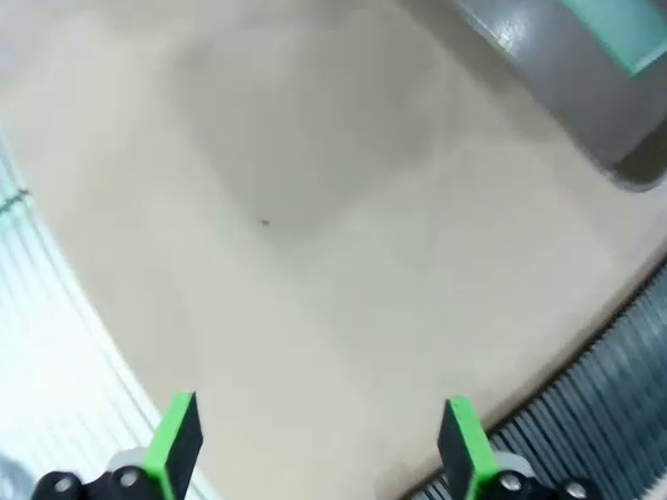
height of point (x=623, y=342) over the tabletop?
Approximately 0.021m.
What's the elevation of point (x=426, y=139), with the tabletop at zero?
Approximately 0.000m.
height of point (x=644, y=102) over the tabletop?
Approximately 0.185m.
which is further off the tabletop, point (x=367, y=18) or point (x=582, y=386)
Point (x=582, y=386).
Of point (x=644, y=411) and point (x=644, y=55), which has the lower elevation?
Point (x=644, y=411).
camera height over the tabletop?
Approximately 0.380m.
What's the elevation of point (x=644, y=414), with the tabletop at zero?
Approximately 0.021m.
